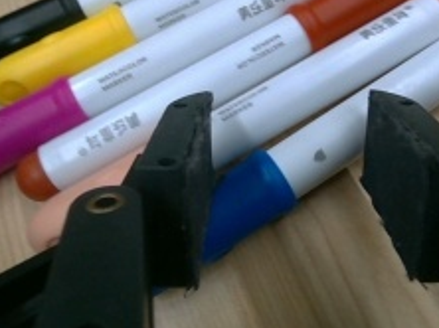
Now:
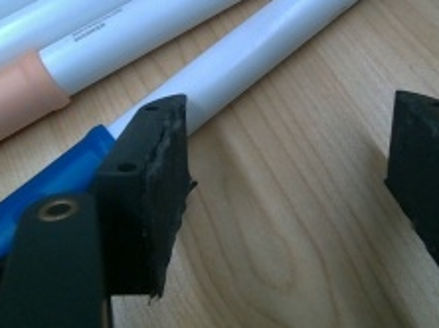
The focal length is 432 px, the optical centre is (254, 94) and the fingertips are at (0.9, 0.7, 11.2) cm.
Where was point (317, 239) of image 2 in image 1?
out of view
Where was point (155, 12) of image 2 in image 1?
[299, 90]
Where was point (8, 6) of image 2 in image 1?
[151, 78]
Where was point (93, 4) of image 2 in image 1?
[236, 79]
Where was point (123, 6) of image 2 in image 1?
[268, 83]
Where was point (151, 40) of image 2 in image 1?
[293, 117]
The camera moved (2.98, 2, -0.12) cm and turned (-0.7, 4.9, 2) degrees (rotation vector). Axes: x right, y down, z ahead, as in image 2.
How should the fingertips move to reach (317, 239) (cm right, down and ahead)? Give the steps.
Match in image 1: out of view, so can't triangulate
Estimated depth: about 10.3 cm
Right of the camera = (x - centre x) * depth / focal length = (317 - 254) * 10.3 / 432 = 1.5 cm
Down from the camera = (y - centre y) * depth / focal length = (239 - 94) * 10.3 / 432 = 3.5 cm
Offset = (right, down, depth) - fingertips = (1.5, 3.5, 10.3) - (0.9, 0.7, 11.2) = (0.6, 2.8, -0.9) cm
Between the fingers? no
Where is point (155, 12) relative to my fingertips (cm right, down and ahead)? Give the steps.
Match in image 1: (299, 90)
Lens distortion: small
Corrected for the turn = (299, 90) rotated by (0.7, -4.9, -2) degrees = (262, 84)
Disparity in x = 262 - 155 = 107 px
Pixels from centre = 262 - 254 = 8 px
Depth = (focal length * move right - pixels from centre * move ahead) / disparity = (432 * 2.98 - 8 * (-0.12)) / 107 = (1287.36 - (-0.96)) / 107 = 1288.32 / 107 = 12.0 cm
Right of the camera = (x - centre x) * depth / focal length = (155 - 254) * 12.0 / 432 = -2.8 cm
Down from the camera = (y - centre y) * depth / focal length = (12 - 94) * 12.0 / 432 = -2.3 cm
Offset = (right, down, depth) - fingertips = (-2.8, -2.3, 12.0) - (0.9, 0.7, 11.2) = (-3.7, -3.0, 0.8) cm
Between the fingers? no
